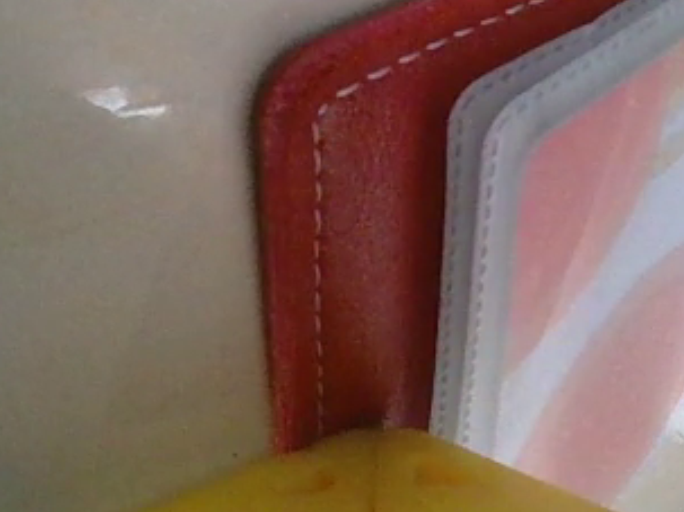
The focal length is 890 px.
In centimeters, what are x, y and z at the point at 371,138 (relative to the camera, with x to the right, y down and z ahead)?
(0.2, -0.9, 6.5)

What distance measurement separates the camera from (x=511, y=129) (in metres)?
0.066

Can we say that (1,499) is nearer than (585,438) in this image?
Yes

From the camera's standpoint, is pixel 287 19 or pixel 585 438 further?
pixel 585 438

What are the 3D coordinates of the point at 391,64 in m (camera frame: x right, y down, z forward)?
(0.004, -0.014, 0.063)

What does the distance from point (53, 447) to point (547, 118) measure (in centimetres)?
4.4

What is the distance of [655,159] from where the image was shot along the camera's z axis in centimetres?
8.8

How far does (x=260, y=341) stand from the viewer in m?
0.076

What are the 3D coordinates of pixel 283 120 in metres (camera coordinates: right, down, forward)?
(-0.004, -0.009, 0.060)

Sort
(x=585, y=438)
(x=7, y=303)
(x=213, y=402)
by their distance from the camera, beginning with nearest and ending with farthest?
1. (x=7, y=303)
2. (x=213, y=402)
3. (x=585, y=438)

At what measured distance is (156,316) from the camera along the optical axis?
0.213ft

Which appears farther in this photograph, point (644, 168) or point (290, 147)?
point (644, 168)

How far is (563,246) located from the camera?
0.268ft

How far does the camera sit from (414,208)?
0.073 meters

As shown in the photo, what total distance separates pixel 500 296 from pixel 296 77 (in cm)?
2.9

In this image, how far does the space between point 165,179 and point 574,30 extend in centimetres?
3.9

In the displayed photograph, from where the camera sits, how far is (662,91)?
81mm

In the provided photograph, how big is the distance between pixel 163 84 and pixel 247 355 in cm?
2.8

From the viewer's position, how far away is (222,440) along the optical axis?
0.079m

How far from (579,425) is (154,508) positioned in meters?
0.055

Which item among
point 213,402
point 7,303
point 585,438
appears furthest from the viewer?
point 585,438

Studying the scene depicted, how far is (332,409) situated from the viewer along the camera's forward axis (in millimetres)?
82
